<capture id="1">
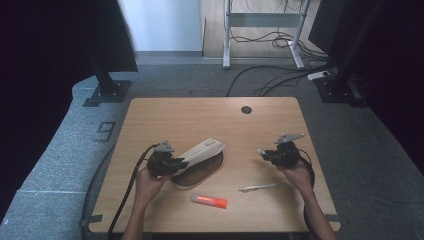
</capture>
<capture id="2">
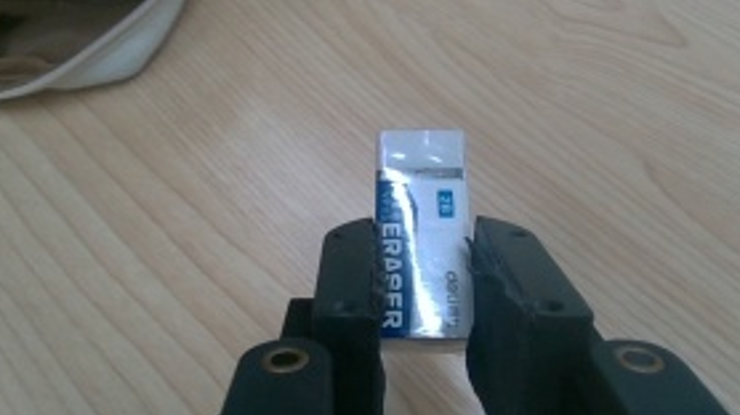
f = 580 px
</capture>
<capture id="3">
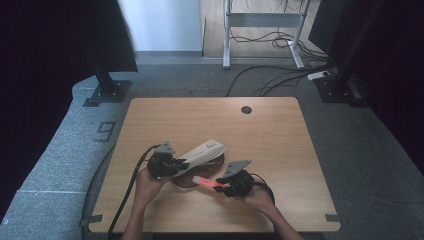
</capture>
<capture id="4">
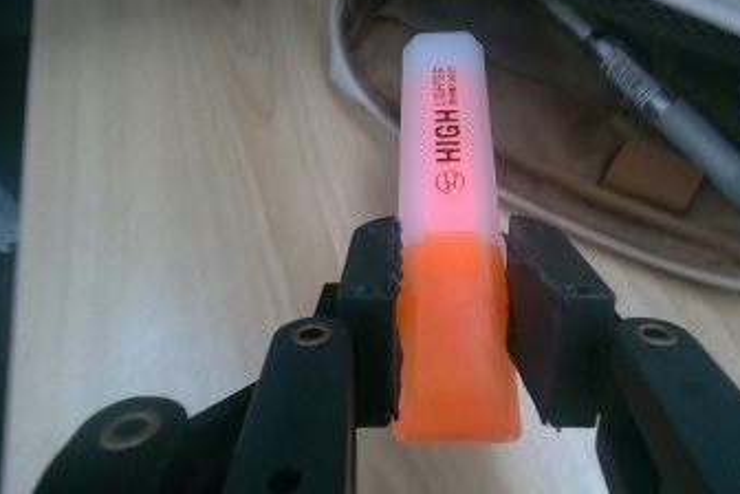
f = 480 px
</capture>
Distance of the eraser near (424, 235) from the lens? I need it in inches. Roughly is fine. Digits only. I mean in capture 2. 4
